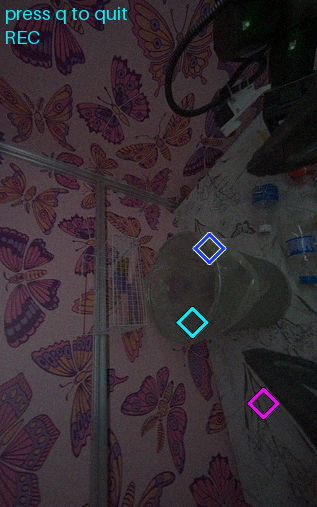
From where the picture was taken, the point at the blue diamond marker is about 34.1 centimeters away.
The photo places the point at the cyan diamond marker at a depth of 48.6 centimeters.
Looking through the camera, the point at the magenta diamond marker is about 49.6 centimeters away.
